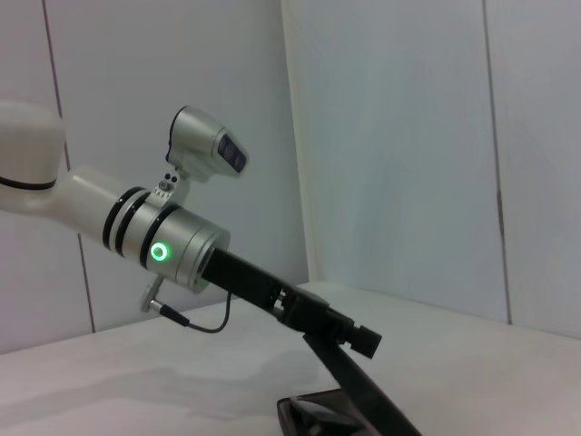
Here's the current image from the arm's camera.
1. Could you estimate how far the point at (91, 406) is from the camera?
539 millimeters
2. depth check: the point at (61, 375) vs the point at (11, 347), which is farther
the point at (11, 347)
3. How much larger is the depth of the point at (328, 240) than that of the point at (128, 74)?
161 millimeters
4. Could you estimate how far the point at (461, 170) is from the camera?
665 millimeters
5. Camera distance of the point at (461, 173)?
666 millimeters
6. Not the pixel distance, the real one: how far is the point at (461, 173) from the point at (11, 347)?
628 millimeters
